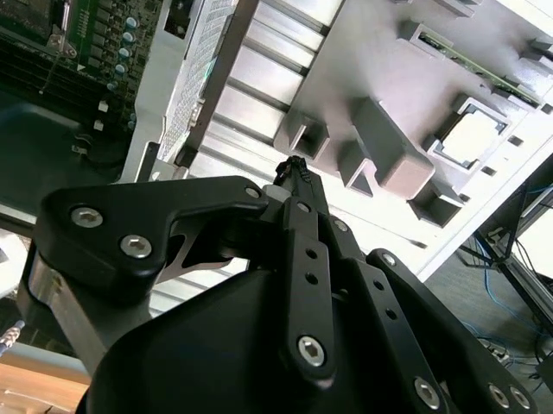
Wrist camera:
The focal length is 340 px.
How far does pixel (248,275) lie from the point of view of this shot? Approximately 8.6cm.
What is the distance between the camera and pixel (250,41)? 31.5cm, roughly.
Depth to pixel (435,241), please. 43.8cm from the camera.
